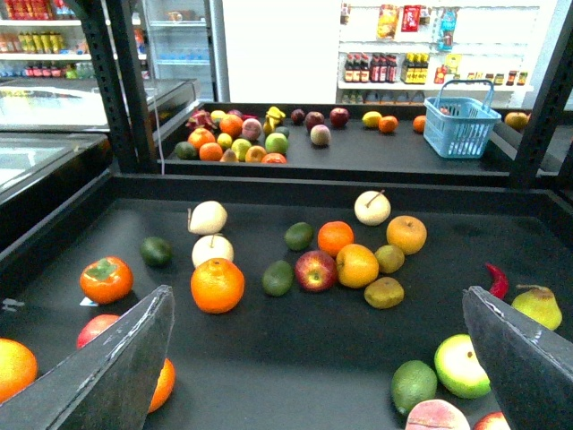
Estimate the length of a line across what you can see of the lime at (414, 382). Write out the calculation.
Real size ≈ 7.5 cm
Edge pixels: (391, 398), (434, 370)
Size in pixels = √((434 - 391)² + (398 - 370)²) = 51 px
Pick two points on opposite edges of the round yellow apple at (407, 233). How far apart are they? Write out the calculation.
Real size ≈ 9.1 cm
Edge pixels: (390, 222), (423, 244)
Size in pixels = √((423 - 390)² + (244 - 222)²) = 40 px
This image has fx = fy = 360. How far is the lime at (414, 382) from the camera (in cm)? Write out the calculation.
Distance = focal length × real size / size in pixels = 360 × 7.5 / 51 = 52.9 cm
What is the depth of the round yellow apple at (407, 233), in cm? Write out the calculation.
Distance = focal length × real size / size in pixels = 360 × 9.1 / 40 = 81.9 cm
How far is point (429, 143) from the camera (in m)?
1.74
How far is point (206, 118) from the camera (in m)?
1.75
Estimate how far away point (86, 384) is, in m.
0.06
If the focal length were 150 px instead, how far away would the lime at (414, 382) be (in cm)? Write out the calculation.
Distance = focal length × real size / size in pixels = 150 × 7.5 / 51 = 22.1 cm
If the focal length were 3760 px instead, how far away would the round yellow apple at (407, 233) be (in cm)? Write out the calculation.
Distance = focal length × real size / size in pixels = 3760 × 9.1 / 40 = 855.4 cm
